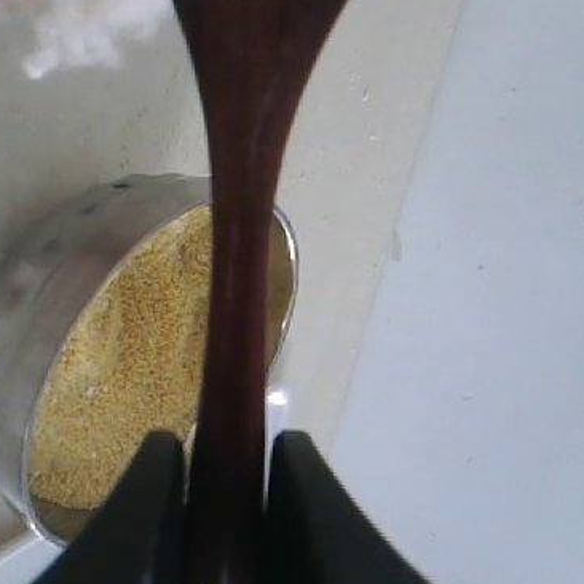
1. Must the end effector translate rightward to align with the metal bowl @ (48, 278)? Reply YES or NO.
NO
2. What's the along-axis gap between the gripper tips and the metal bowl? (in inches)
The approach depth from the fingertips to the metal bowl is about 4.5 inches.
